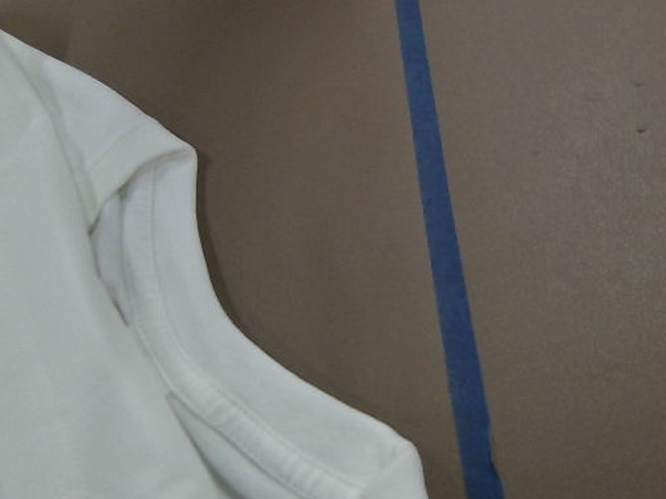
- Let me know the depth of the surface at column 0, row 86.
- The camera is 26.8 cm from the surface at column 0, row 86.
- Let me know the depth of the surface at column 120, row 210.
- The camera is 24.0 cm from the surface at column 120, row 210.
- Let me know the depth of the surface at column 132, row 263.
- The camera is 22.7 cm from the surface at column 132, row 263.
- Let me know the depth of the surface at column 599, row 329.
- The camera is 17.9 cm from the surface at column 599, row 329.
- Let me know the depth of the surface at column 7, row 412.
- The camera is 19.9 cm from the surface at column 7, row 412.
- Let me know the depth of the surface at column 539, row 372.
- The camera is 17.7 cm from the surface at column 539, row 372.
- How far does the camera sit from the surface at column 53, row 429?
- I'd estimate 19.1 cm.
